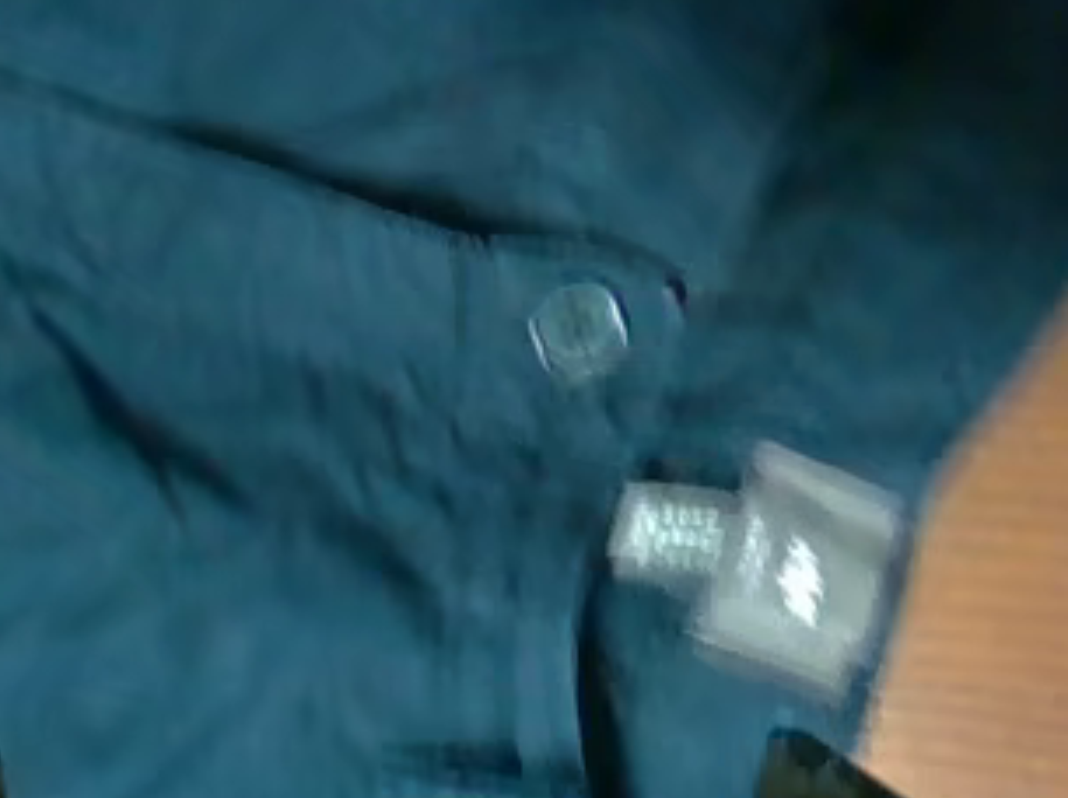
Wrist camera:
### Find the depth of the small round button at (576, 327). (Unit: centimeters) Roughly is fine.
~23 cm

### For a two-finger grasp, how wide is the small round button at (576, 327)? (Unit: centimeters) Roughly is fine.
~2 cm

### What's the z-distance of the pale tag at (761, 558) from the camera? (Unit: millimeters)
~217 mm

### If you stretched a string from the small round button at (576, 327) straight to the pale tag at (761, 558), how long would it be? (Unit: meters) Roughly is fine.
~0.06 m

